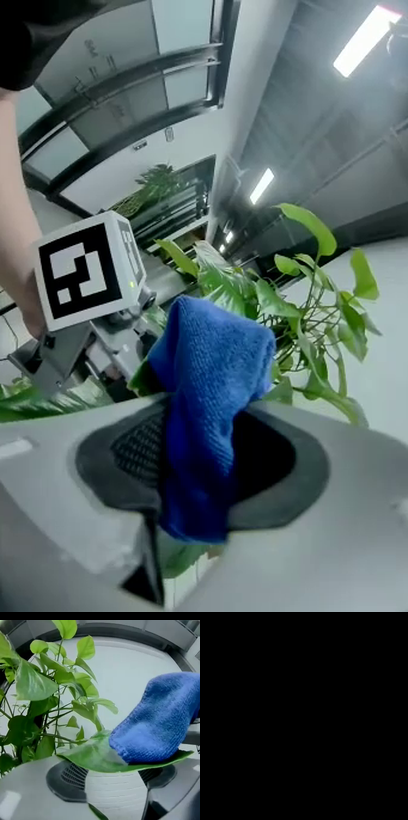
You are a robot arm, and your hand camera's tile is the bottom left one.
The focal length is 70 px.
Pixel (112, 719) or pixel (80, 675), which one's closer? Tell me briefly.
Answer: Looking at pixel (80, 675) and pixel (112, 719), what sits nearer the lens is pixel (80, 675).
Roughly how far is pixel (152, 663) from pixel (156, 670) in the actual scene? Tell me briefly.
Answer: Between pixel (152, 663) and pixel (156, 670), the distance is 18.1cm.
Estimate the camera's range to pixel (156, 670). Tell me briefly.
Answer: Pixel (156, 670) is at a depth of 74.0cm.
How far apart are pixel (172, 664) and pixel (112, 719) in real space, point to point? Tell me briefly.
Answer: In the real scene, pixel (172, 664) and pixel (112, 719) are separated by 185.0cm, point to point.
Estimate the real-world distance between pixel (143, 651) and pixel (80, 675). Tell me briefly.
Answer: Between pixel (143, 651) and pixel (80, 675), the distance is 147.1cm.
